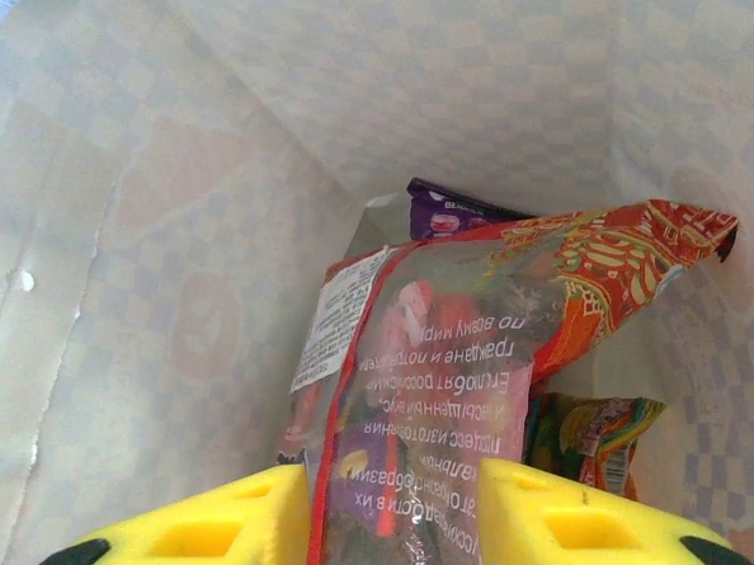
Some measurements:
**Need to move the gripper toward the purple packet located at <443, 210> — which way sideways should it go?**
Right

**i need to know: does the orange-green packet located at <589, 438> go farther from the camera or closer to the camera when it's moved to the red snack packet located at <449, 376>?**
Closer

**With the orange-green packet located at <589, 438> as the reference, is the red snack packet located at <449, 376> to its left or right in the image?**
Left

